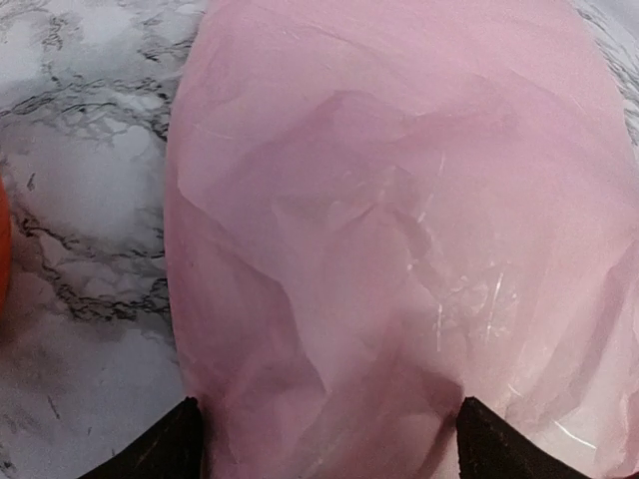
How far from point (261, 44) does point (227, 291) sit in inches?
4.24

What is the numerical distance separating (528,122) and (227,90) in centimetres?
13.8

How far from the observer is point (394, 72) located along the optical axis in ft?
0.428

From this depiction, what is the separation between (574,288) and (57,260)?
0.210 metres

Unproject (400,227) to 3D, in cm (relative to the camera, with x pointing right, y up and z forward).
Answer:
(2.5, 0.7, 11.3)

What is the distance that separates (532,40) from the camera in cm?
15.5

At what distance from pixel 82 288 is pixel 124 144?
0.059 m

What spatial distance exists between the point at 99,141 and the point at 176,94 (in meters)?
0.038

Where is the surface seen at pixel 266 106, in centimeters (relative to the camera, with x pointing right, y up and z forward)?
(-2.3, 5.4, 12.2)

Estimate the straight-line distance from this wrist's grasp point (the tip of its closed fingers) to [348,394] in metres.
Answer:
0.011

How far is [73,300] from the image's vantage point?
9.8cm

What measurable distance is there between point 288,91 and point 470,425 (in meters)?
0.133

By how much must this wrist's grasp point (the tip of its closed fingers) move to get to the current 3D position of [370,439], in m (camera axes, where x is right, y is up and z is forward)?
(0.014, -0.009, 0.003)

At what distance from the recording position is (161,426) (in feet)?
0.241

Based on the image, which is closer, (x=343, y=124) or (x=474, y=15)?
(x=343, y=124)

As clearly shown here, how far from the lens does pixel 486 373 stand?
10.5 cm

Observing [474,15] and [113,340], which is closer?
[113,340]

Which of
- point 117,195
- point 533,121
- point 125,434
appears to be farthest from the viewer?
point 533,121

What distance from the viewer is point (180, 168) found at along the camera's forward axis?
115 millimetres

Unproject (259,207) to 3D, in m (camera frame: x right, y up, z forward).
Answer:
(-0.022, 0.013, 0.111)

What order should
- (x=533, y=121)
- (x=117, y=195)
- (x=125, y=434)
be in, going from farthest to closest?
(x=533, y=121), (x=117, y=195), (x=125, y=434)

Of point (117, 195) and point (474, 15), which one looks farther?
point (474, 15)

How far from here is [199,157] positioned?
116 mm

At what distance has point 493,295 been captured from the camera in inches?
4.38

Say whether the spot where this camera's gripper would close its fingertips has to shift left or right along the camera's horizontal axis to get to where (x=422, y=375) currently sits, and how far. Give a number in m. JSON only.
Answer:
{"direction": "right", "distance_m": 0.031}

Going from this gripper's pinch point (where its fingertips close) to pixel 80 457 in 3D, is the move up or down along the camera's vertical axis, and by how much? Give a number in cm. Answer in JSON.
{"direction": "down", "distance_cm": 2.4}

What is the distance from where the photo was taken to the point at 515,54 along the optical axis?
0.148 meters
